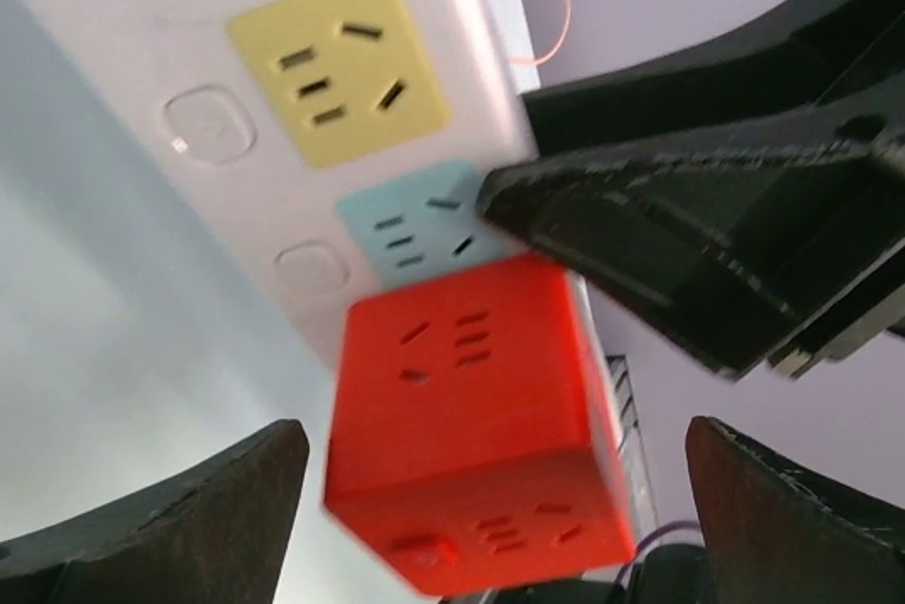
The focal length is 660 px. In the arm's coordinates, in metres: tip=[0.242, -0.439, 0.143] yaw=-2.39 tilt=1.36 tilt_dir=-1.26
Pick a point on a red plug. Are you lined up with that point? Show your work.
Red plug: at (465, 428)
Where the gripper would land if lowered straight down: (493, 434)
Error right in the image ~ -0.005 m
Error up in the image ~ 0.002 m
Image right, in the arm's axes = (cos(yaw), sin(yaw)) = (cos(-2.39), sin(-2.39)) = (-0.731, -0.683)
Image up, in the arm's axes = (-sin(yaw), cos(yaw)) = (0.683, -0.731)
Move = error right * image right + error up * image up = -0.005 * (-0.731, -0.683) + 0.002 * (0.683, -0.731) = (0.005, 0.002) m
Goal = tip + move = (0.242, -0.439) + (0.005, 0.002) = (0.247, -0.437) m
Distance to move = sqrt(0.005**2 + 0.002**2) = 0.005 m
Lined up (within 0.02 m)? 0.005 < 0.02, so yes
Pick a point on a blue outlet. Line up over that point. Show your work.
Blue outlet: at (404, 234)
Where the gripper would land if lowered straight down: (493, 434)
Error right in the image ~ -0.003 m
Error up in the image ~ 0.052 m
Image right, in the arm's axes = (cos(yaw), sin(yaw)) = (cos(-2.39), sin(-2.39)) = (-0.731, -0.683)
Image up, in the arm's axes = (-sin(yaw), cos(yaw)) = (0.683, -0.731)
Move = error right * image right + error up * image up = -0.003 * (-0.731, -0.683) + 0.052 * (0.683, -0.731) = (0.038, -0.036) m
Goal = tip + move = (0.242, -0.439) + (0.038, -0.036) = (0.280, -0.475) m
Distance to move = sqrt(0.038**2 + (-0.036)**2) = 0.052 m
Lined up to begin with (within 0.02 m)? 0.052 >= 0.02, so no
